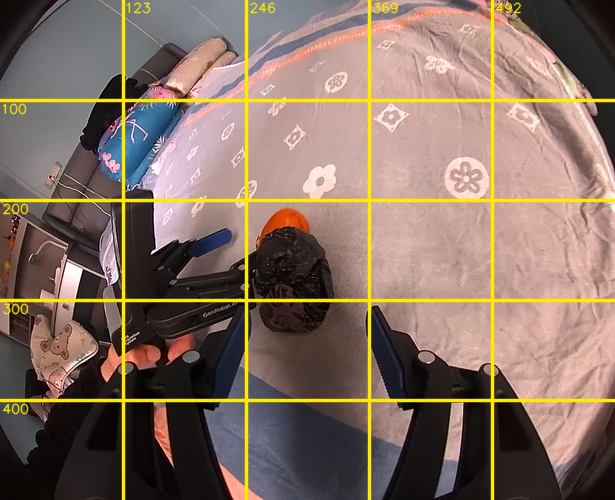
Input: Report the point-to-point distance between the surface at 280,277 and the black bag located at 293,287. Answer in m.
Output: Roughly 0.013 m
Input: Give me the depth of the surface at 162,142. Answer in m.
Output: Roughly 1.144 m
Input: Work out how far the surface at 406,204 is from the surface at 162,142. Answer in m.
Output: Roughly 1.504 m
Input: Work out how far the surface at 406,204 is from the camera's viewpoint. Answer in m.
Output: Roughly 0.195 m
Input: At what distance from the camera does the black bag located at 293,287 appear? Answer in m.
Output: Roughly 0.173 m
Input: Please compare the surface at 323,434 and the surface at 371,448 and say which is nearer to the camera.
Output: The surface at 371,448
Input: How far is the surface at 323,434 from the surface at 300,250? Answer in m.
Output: Roughly 0.153 m
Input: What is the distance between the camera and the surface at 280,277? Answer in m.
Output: Roughly 0.176 m
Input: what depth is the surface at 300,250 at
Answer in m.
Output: Roughly 0.181 m
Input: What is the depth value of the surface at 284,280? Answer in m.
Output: Roughly 0.175 m
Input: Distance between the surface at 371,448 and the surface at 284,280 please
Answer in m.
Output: Roughly 0.148 m
